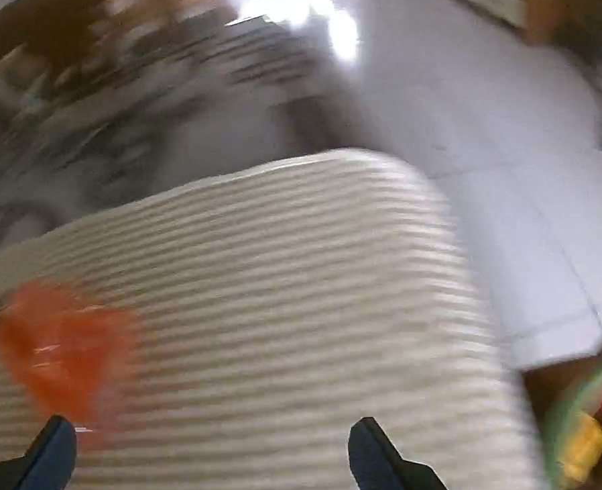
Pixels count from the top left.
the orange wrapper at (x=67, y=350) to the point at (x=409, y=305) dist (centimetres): 18.4
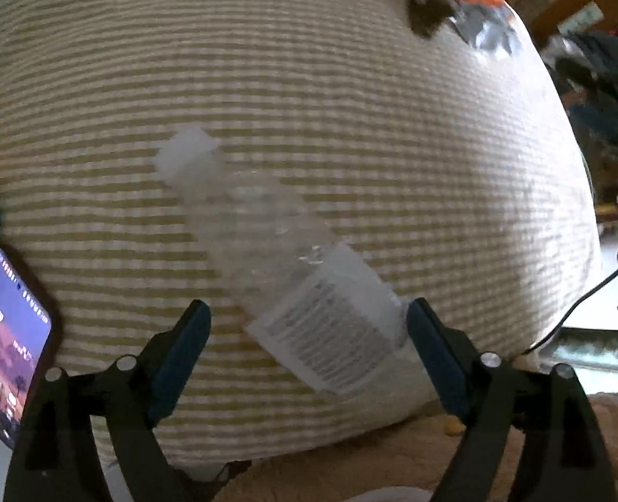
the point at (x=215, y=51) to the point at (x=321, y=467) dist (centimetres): 27.6
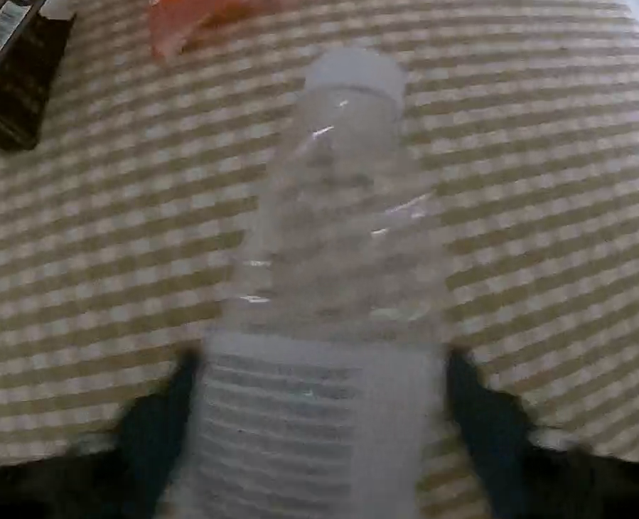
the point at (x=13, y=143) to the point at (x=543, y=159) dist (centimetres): 20.0
